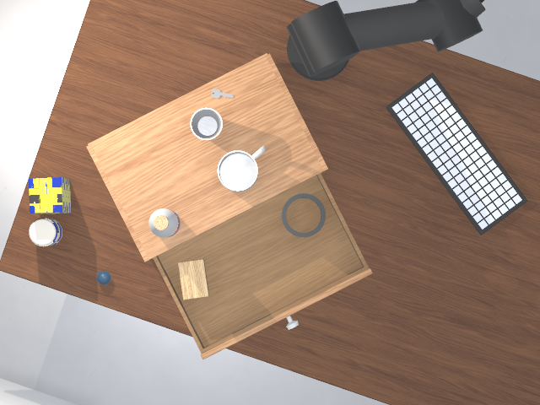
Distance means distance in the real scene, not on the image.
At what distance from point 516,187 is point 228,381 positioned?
1.019 meters

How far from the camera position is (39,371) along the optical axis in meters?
5.334

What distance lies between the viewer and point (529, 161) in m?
4.739

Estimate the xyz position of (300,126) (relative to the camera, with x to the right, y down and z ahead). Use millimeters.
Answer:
(66, -161, 4519)

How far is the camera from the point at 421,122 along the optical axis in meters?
4.723

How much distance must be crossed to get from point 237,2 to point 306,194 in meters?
0.490

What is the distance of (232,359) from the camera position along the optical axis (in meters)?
5.335

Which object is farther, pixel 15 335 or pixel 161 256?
pixel 15 335

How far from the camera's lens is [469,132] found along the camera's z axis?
4.723 metres

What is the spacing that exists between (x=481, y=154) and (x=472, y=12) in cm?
33.9

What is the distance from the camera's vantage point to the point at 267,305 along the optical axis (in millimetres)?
4615

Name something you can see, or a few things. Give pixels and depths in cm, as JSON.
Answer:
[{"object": "jar", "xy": [45, 232], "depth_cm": 459.9}, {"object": "block", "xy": [193, 279], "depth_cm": 455.4}]

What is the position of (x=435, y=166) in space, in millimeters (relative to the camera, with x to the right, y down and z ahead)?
(370, -80, 4722)

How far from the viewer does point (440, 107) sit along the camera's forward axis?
15.498 feet

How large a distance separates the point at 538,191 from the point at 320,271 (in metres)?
0.536

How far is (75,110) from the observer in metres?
4.740

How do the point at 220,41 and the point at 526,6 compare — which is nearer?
the point at 220,41
